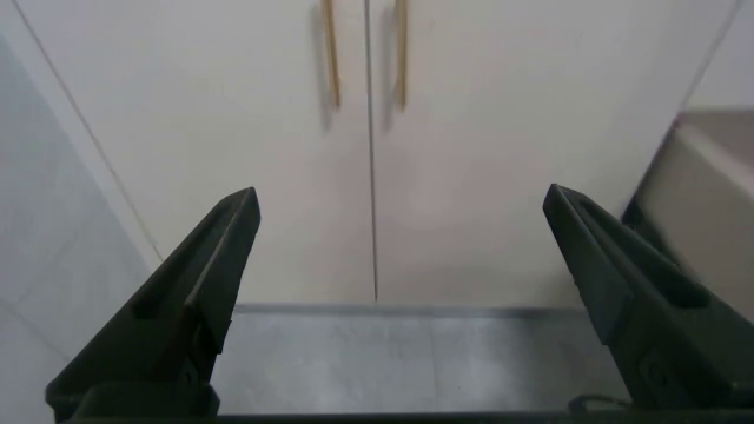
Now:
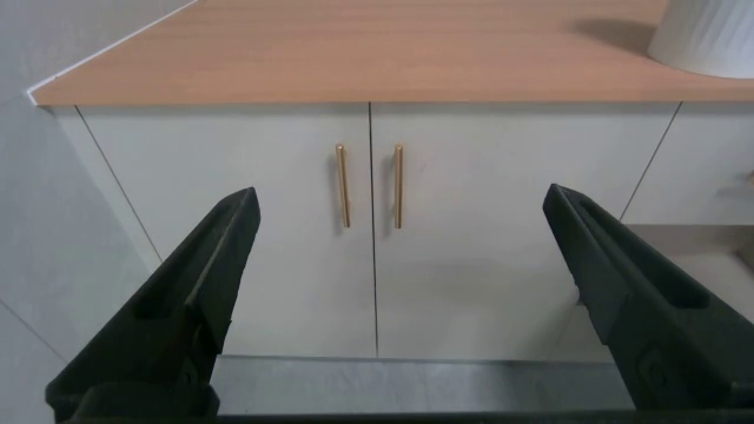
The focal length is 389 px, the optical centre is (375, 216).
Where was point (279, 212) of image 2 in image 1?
[254, 97]
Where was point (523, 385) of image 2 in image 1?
[543, 340]
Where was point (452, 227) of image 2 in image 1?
[467, 118]
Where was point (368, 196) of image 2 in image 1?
[363, 70]
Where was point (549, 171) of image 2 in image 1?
[591, 27]
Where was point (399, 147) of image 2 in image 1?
out of view
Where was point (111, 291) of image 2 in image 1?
[48, 199]
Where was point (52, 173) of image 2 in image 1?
out of view
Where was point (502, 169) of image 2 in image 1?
[532, 24]
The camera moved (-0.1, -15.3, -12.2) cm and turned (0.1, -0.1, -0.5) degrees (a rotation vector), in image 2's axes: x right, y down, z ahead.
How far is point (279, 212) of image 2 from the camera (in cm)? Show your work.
Same point in image 1: (254, 97)
Lens distortion: small
Without the rotation = (254, 97) rotated by (-0.1, 0.1, 0.5) degrees = (256, 97)
Parallax in y = 97 − 212 = -115 px
Pixels from centre = 97 − 216 = -119 px
Depth = (focal length × move down − pixels from centre × move ahead) / parallax = (389 × (-15.3) − (-119) × (-12.2)) / (-115) = (-5951.7 − 1451.8) / (-115) = -7403.5 / (-115) = 64.4 cm
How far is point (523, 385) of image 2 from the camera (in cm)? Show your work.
Same point in image 1: (543, 340)
Lens distortion: small
Without the rotation = (543, 340) rotated by (-0.1, 0.1, 0.5) degrees = (543, 342)
Parallax in y = 342 − 385 = -43 px
Pixels from centre = 342 − 216 = 126 px
Depth = (focal length × move down − pixels from centre × move ahead) / parallax = (389 × (-15.3) − 126 × (-12.2)) / (-43) = (-5951.7 − (-1537.2)) / (-43) = -4414.5 / (-43) = 102.7 cm
